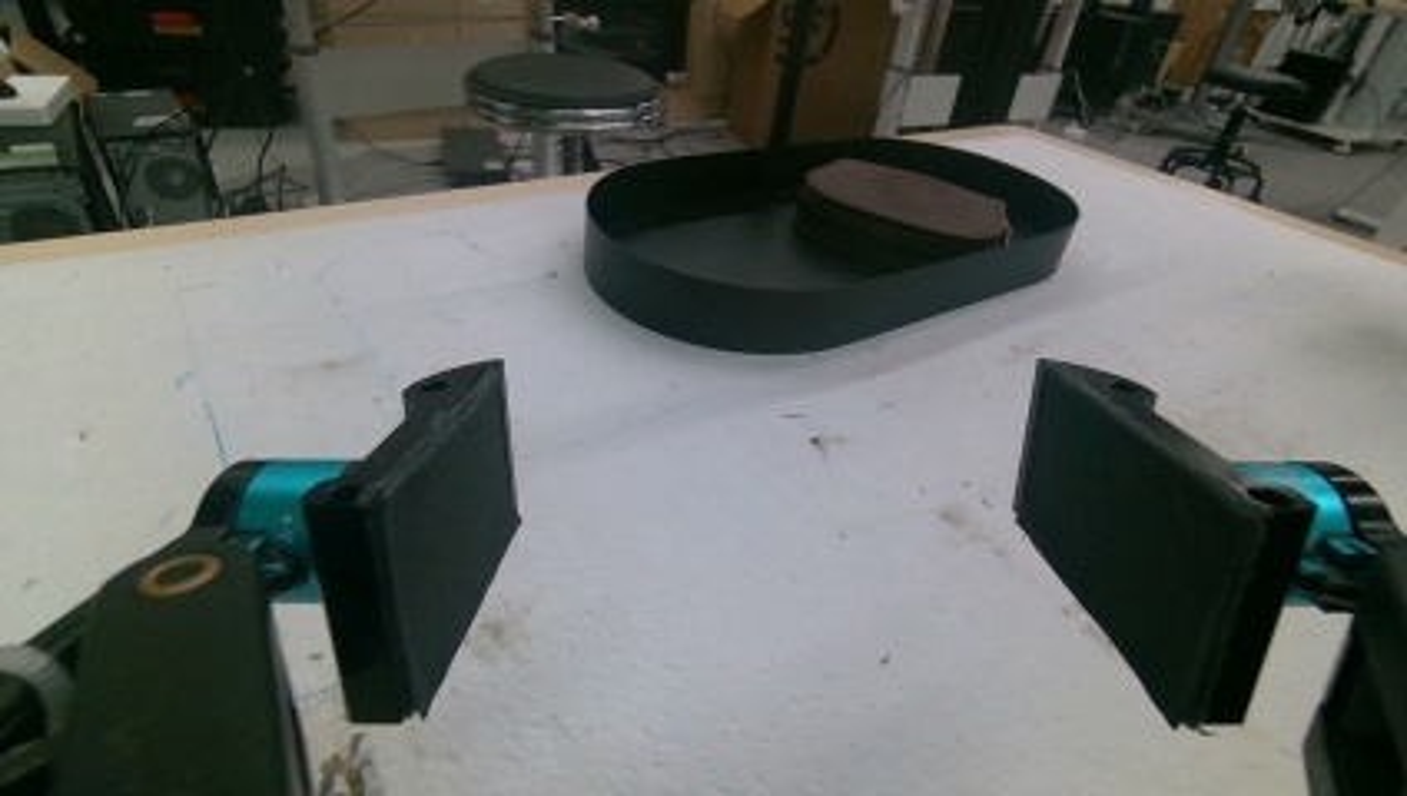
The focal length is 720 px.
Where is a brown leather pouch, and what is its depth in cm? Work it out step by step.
Location: (881, 213)
Edges: (802, 196), (999, 245)
Span in the image = sqrt((999 - 802)^2 + (245 - 196)^2) = 203 px
Real span ≈ 10.4 cm
Distance = focal length * real span / span in the image = 720 * 10.4 / 203 = 36.9 cm
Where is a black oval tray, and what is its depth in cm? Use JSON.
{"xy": [681, 280], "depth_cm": 28.3}
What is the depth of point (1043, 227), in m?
0.428
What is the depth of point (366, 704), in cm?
7.5
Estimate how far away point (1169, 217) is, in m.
0.508
